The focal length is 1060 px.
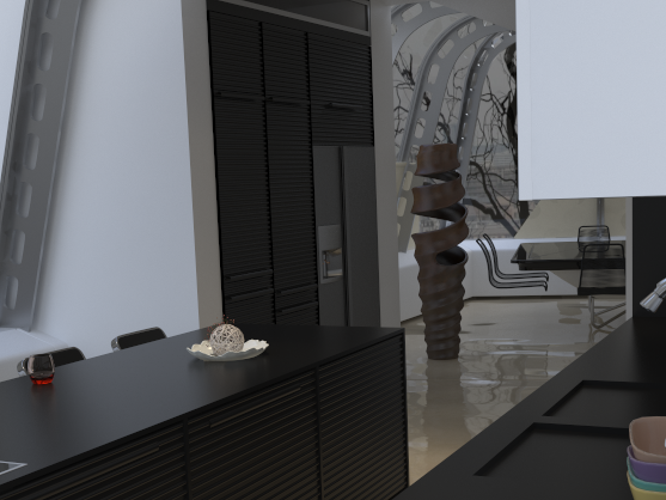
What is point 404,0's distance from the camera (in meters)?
8.29

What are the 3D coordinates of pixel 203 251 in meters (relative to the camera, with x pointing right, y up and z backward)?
(-0.74, -0.01, -6.09)

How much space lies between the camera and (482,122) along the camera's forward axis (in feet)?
43.5

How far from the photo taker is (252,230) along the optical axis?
6574 millimetres

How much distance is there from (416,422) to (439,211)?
9.73ft

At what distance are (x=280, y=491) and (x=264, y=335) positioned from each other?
117cm

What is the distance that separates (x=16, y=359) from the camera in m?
6.08

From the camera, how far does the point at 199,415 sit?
11.1 feet

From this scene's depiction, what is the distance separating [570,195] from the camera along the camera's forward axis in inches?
56.6

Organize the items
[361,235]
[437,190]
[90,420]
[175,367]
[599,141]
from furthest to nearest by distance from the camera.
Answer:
[437,190] → [361,235] → [175,367] → [90,420] → [599,141]

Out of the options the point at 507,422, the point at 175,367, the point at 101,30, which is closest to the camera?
the point at 507,422

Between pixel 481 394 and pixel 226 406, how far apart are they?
4.31m

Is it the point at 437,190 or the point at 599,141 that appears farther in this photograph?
the point at 437,190

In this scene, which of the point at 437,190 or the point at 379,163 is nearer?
the point at 379,163

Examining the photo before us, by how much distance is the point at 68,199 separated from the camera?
21.0ft

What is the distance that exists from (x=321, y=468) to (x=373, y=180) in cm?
424

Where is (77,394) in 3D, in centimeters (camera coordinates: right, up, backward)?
(-90, -50, -366)

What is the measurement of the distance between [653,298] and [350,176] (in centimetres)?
505

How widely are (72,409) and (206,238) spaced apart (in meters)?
2.77

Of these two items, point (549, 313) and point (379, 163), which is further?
point (549, 313)

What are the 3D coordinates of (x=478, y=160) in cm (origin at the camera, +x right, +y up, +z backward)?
(182, 111, -1344)

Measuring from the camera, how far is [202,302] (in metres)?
6.07

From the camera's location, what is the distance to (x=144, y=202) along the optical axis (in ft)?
20.1
